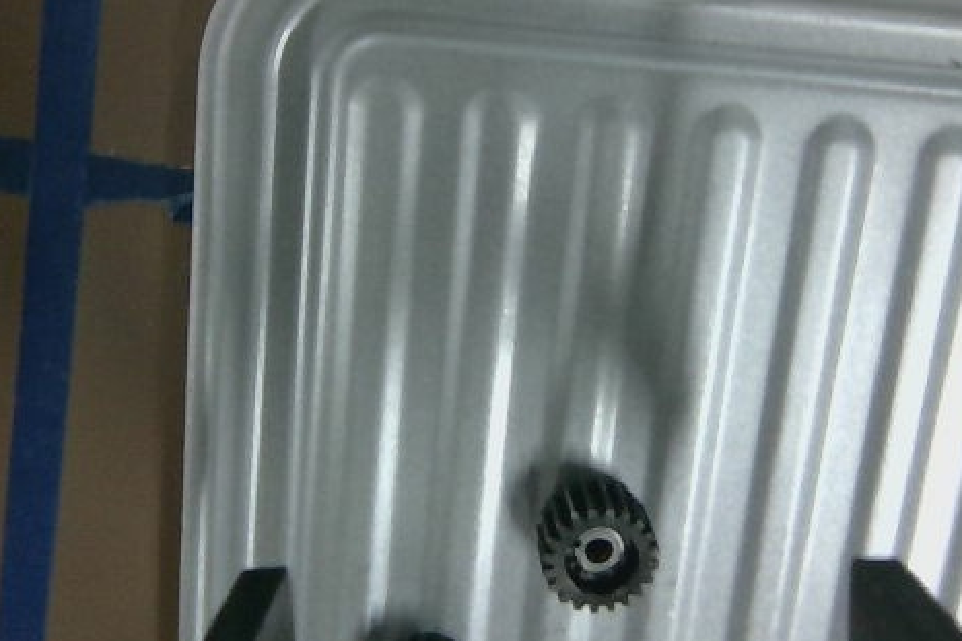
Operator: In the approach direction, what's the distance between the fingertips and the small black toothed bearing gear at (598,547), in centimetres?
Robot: 1.5 cm.
